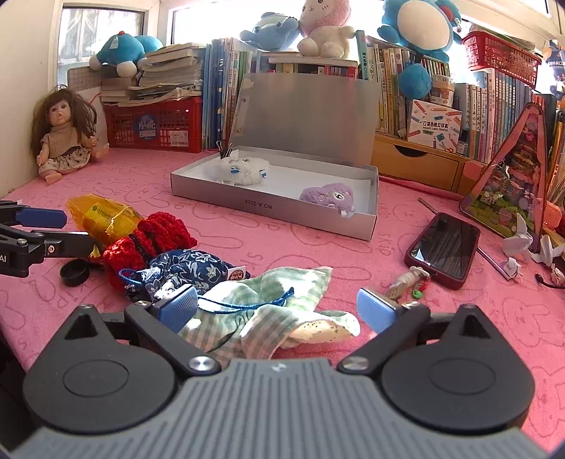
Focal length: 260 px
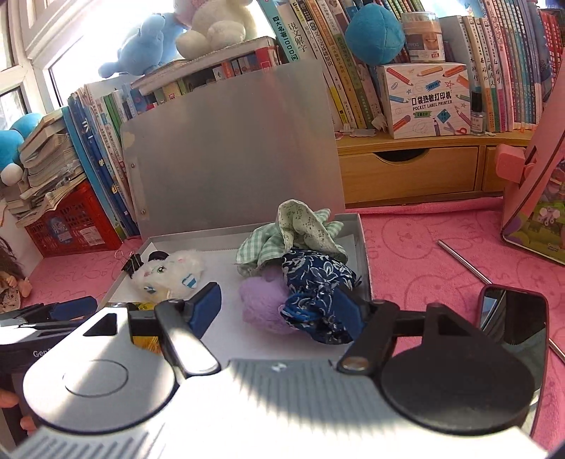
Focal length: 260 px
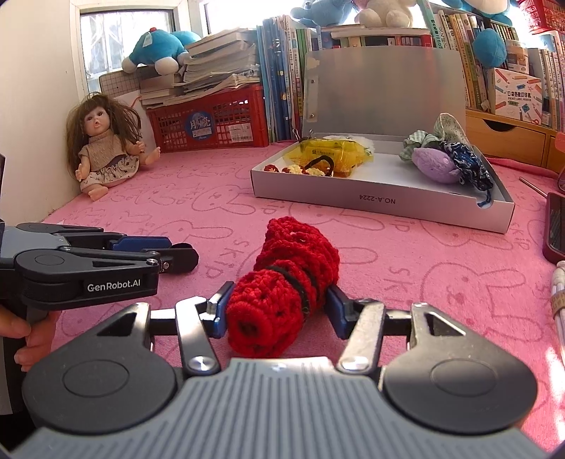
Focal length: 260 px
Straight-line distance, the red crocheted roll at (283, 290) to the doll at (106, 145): 59 centimeters.
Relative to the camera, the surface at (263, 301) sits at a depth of 11 centimeters.
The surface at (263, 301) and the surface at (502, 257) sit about 21 centimeters from each other.
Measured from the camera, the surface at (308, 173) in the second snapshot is 30 centimeters away.
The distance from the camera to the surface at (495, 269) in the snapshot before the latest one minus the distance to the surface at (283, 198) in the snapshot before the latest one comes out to -12 centimeters.
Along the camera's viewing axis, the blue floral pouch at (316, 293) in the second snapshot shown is 19 centimeters out.
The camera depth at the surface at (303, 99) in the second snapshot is 28 centimeters.
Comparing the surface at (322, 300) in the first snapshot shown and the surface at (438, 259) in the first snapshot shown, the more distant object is the surface at (438, 259) in the first snapshot shown.
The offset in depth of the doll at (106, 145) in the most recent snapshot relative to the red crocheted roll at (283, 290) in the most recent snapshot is 37 centimeters.
